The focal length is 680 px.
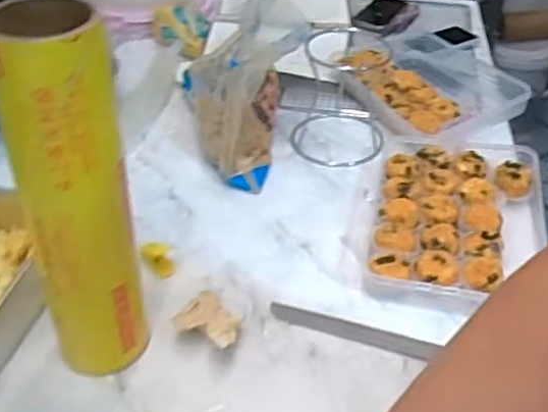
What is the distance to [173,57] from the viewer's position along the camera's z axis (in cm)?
114.4

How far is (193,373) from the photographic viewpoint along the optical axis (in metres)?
0.689

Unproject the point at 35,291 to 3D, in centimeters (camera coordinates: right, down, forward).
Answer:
(-24.6, 8.7, 72.2)

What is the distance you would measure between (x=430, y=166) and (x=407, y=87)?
196 mm

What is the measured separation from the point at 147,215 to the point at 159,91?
0.291 meters

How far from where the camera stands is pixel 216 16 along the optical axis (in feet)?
4.162

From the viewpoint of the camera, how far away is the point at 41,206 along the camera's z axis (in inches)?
22.44

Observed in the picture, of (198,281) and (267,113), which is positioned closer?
(198,281)

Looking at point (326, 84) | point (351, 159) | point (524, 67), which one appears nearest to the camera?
point (351, 159)

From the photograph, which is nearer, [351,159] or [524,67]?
[351,159]

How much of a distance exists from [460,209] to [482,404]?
531 mm

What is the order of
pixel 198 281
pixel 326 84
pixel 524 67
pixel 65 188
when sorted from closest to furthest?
pixel 65 188 → pixel 198 281 → pixel 326 84 → pixel 524 67

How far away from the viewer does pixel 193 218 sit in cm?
88.2

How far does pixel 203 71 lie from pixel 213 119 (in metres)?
0.105

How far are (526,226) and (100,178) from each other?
1.835 ft

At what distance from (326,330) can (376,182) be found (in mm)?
277

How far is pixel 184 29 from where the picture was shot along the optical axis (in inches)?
46.88

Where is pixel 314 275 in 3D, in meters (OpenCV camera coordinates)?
(0.048, 0.082, 0.812)

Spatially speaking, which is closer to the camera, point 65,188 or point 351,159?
point 65,188

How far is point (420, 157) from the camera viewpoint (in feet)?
3.064

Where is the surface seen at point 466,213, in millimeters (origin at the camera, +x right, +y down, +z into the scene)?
(240, 10, 848)

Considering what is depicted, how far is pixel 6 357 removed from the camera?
698 millimetres

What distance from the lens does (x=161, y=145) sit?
3.339ft
